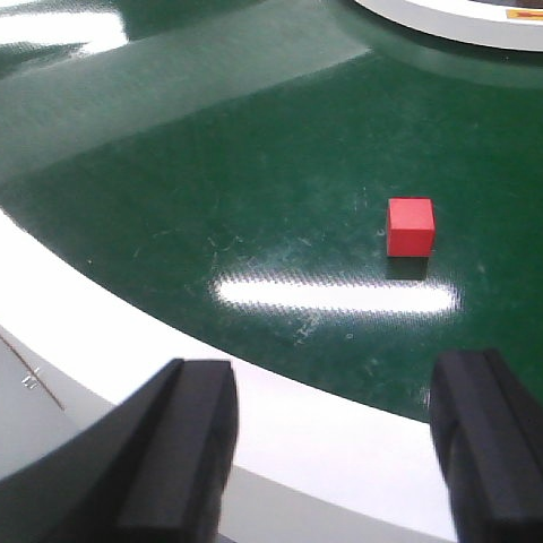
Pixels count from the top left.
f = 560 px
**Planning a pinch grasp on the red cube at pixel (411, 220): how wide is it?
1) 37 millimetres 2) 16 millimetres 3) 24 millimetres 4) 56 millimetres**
1

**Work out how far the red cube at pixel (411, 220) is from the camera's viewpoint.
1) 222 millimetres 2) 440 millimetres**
2

